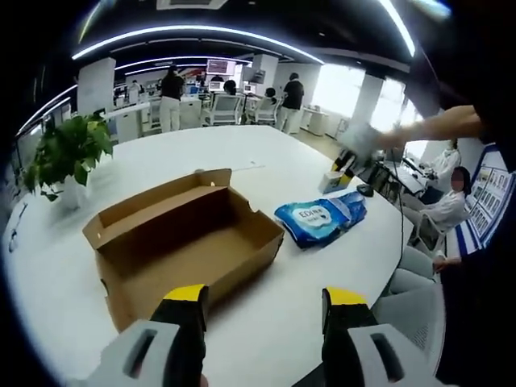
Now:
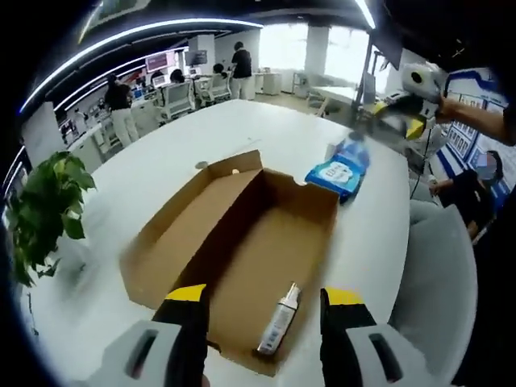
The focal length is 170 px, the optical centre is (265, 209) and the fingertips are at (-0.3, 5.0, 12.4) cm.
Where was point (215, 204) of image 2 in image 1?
[176, 202]
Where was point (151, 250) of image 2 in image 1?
[119, 220]
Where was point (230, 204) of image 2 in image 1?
[180, 204]
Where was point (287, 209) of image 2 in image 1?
[239, 230]
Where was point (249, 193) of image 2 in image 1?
[206, 203]
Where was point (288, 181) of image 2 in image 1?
[243, 204]
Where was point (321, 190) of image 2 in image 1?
[267, 220]
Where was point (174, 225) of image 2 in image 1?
[145, 209]
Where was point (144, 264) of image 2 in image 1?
[108, 227]
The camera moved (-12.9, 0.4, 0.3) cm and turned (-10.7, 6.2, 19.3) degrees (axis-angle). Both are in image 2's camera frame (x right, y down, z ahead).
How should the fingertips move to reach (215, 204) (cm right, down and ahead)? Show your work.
Match in image 1: (176, 202)
Lens distortion: too large to triangulate
Estimated depth ~ 28.5 cm
Right of the camera ~ -8.6 cm
Down from the camera ~ -0.9 cm
From the fingertips = (right, down, depth) - fingertips = (-8.6, -0.9, 28.5) - (-0.3, 5.0, 12.4) = (-8.3, -5.9, 16.1) cm
Is that point where the fingertips would close? no
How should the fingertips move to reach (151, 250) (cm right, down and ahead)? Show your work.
Match in image 1: (119, 220)
Lens distortion: too large to triangulate
Estimated depth ~ 26.8 cm
Right of the camera ~ -22.1 cm
Down from the camera ~ 7.9 cm
From the fingertips = (right, down, depth) - fingertips = (-22.1, 7.9, 26.8) - (-0.3, 5.0, 12.4) = (-21.8, 2.9, 14.4) cm
Is that point where the fingertips would close? no
